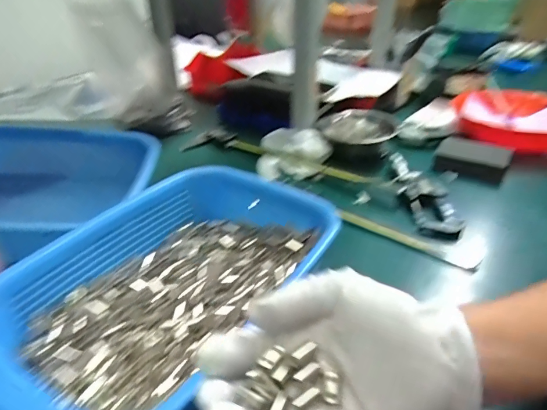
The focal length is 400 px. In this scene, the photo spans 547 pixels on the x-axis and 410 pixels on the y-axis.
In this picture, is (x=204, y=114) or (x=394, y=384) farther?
(x=204, y=114)

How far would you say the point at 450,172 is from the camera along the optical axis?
0.60 meters

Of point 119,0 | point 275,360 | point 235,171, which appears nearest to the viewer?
point 275,360

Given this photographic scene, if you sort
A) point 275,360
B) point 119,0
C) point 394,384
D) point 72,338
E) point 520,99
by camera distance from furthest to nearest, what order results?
1. point 520,99
2. point 119,0
3. point 72,338
4. point 275,360
5. point 394,384

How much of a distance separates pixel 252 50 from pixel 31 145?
741mm

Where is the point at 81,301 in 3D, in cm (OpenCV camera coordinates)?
(-17.3, 8.6, 36.1)

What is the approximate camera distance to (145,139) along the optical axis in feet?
1.80

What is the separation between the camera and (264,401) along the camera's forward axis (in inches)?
7.91

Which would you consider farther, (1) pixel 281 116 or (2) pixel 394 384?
(1) pixel 281 116

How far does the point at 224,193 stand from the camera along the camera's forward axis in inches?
18.67

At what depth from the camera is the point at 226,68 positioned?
0.89 m

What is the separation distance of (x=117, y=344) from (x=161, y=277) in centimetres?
9.2

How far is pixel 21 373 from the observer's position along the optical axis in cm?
26.9

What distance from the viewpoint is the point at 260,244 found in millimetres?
442

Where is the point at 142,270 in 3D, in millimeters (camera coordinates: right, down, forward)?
(-134, 67, 410)

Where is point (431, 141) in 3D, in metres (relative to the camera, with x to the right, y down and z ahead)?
(0.280, -0.113, 0.712)

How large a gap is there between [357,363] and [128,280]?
266 millimetres

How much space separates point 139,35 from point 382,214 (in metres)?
0.52

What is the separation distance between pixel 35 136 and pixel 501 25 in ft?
6.15

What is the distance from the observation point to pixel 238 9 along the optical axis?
107.5cm

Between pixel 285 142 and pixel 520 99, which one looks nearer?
pixel 285 142

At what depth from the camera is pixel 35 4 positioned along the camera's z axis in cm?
173.5

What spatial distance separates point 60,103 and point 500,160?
0.91 m
